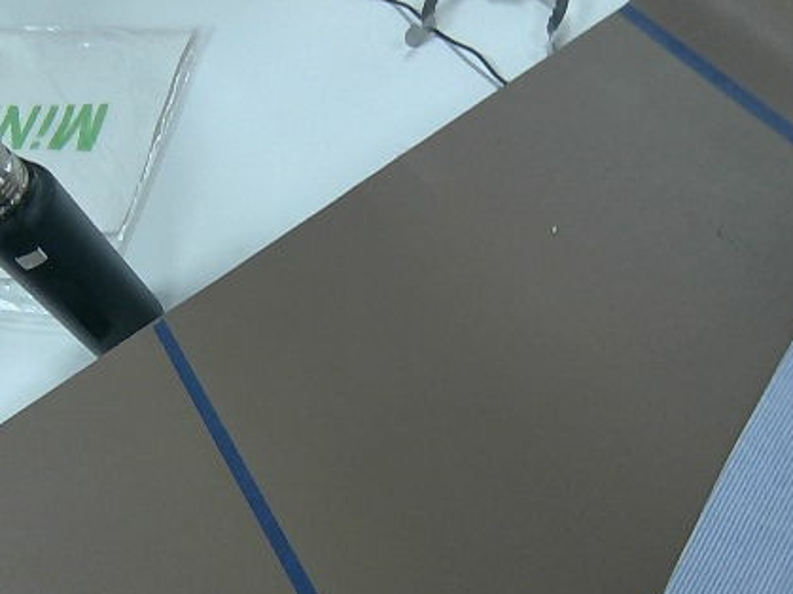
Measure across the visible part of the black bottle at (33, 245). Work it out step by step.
Physical span: about 6.5 cm
Endpoints: (7, 272), (74, 205)
Span in the image = sqrt((74 - 7)^2 + (272 - 205)^2) = 95 px
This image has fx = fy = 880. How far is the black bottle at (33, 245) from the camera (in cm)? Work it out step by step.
Distance = focal length * physical span / span in the image = 880 * 6.5 / 95 = 60.2 cm
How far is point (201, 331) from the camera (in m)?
0.608
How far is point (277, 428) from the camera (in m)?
0.558
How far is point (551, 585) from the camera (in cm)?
46.8
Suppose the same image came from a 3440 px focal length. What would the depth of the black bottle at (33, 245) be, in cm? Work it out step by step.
Distance = focal length * physical span / span in the image = 3440 * 6.5 / 95 = 235.4 cm
